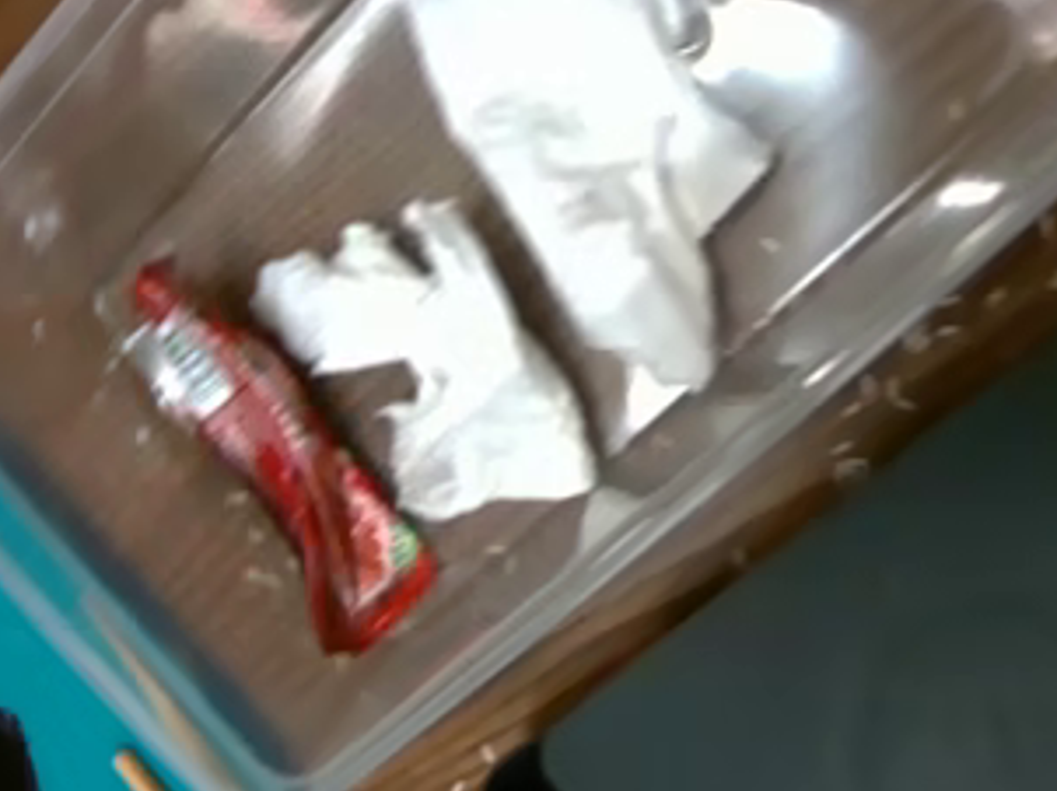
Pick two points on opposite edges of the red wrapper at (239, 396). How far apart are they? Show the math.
Actual size ≈ 13.5 cm
Edge pixels: (150, 263), (392, 624)
Size in the image = √((392 - 150)² + (624 - 263)²) = 435 px
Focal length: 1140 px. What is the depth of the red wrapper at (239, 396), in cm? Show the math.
Depth = focal length × actual size / size in the image = 1140 × 13.5 / 435 = 35.4 cm
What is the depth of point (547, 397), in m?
0.331
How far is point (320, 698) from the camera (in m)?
0.391
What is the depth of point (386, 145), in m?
0.357
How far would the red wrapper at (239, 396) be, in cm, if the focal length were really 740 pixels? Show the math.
Depth = focal length × actual size / size in the image = 740 × 13.5 / 435 = 23.0 cm
